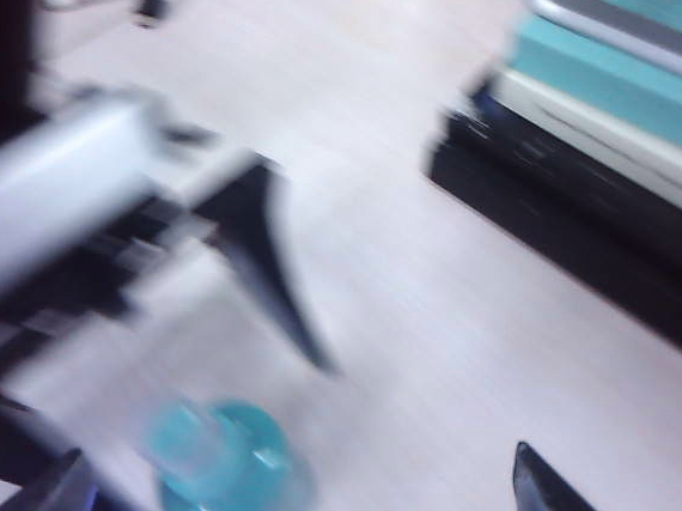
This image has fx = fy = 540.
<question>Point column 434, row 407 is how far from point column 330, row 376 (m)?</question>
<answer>Just about 0.056 metres.</answer>
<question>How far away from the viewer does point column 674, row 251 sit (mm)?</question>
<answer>Maybe 262 millimetres.</answer>
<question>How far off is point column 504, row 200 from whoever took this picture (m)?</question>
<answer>The camera is 0.310 metres from point column 504, row 200.</answer>
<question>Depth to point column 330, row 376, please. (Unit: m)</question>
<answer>Around 0.288 metres.</answer>
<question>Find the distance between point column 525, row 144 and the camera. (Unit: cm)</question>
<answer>Depth: 29.6 centimetres.</answer>
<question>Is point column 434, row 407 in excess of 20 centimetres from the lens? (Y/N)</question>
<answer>Y.</answer>
